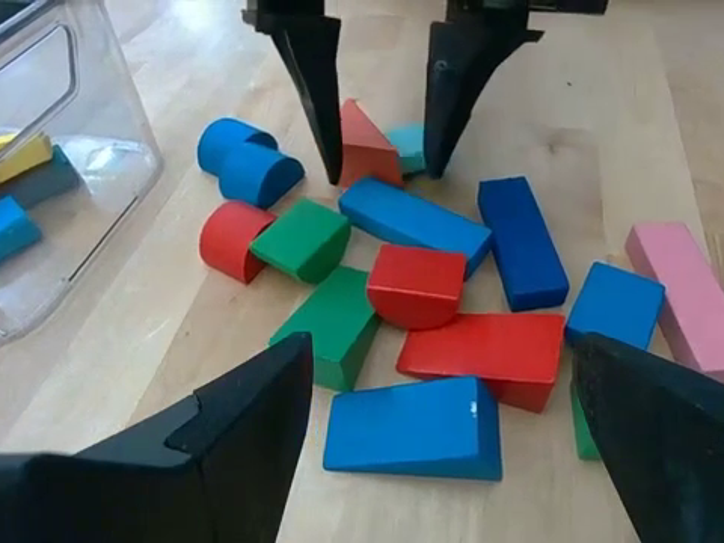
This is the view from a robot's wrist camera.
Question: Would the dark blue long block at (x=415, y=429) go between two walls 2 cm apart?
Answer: No.

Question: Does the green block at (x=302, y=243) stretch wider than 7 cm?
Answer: No.

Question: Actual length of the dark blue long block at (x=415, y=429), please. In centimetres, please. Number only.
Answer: 6.1

